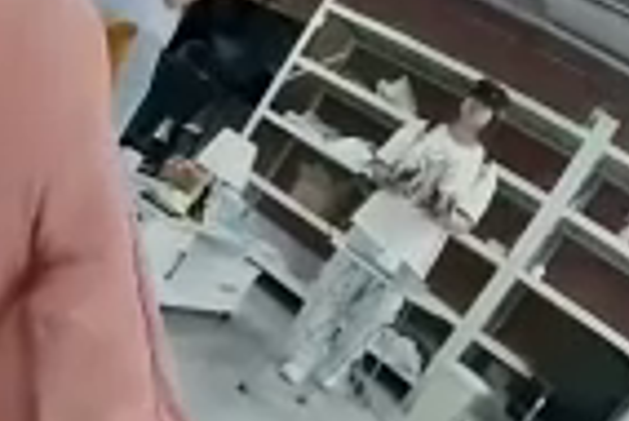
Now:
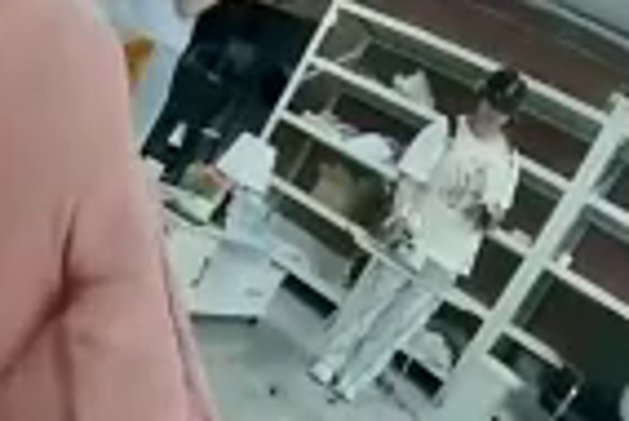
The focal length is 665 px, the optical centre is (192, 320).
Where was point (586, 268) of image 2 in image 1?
[559, 280]
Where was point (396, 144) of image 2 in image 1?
[375, 147]
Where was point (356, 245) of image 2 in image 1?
[332, 247]
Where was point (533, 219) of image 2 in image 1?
[509, 229]
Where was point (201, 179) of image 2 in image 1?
[180, 172]
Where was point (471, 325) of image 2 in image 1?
[442, 331]
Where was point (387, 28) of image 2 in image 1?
[374, 33]
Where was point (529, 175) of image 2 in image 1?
[507, 185]
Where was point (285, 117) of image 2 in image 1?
[268, 115]
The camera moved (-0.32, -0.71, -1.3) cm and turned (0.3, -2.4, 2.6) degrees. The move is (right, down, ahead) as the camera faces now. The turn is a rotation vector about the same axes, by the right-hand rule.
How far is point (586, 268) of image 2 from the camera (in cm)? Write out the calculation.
Same point in image 1: (559, 280)
Lens distortion: too large to triangulate
Depth ≈ 351.8 cm
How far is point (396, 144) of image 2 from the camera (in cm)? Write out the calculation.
Same point in image 1: (375, 147)
Lens distortion: too large to triangulate
Depth ≈ 415.4 cm
